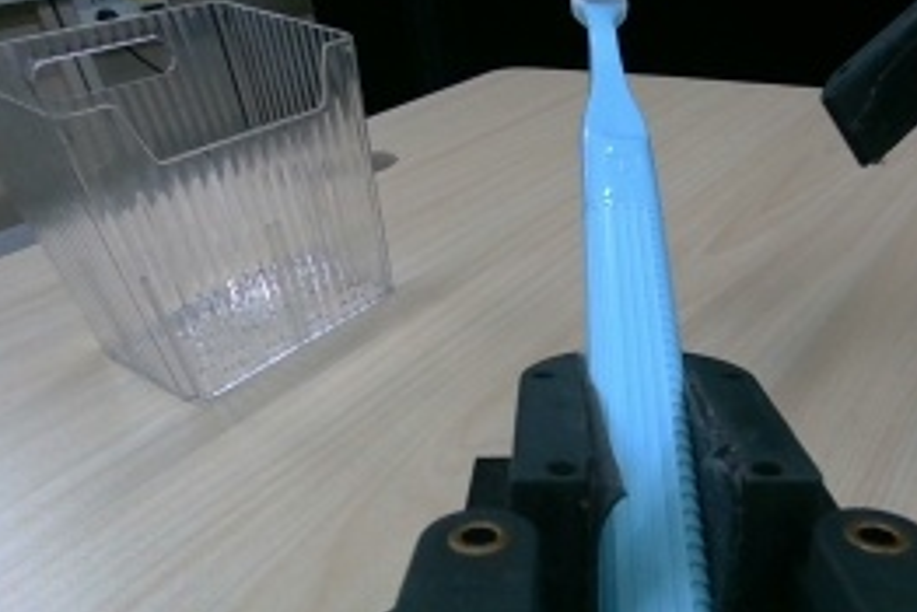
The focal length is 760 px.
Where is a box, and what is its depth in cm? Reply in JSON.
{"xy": [190, 190], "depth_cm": 23.8}
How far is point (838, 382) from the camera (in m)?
0.249
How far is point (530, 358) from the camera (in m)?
0.275
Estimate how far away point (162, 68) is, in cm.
30.0
